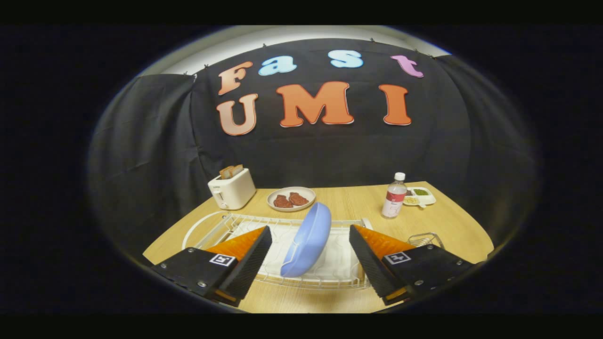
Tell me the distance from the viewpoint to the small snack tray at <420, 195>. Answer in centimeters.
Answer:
49 centimeters
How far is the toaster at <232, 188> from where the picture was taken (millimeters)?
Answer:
543 millimeters
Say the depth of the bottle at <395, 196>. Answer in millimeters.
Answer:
380 millimeters
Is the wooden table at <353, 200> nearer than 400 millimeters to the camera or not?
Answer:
no
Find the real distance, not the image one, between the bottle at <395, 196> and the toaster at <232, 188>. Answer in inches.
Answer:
22 inches
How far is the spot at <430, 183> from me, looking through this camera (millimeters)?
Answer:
649 millimeters
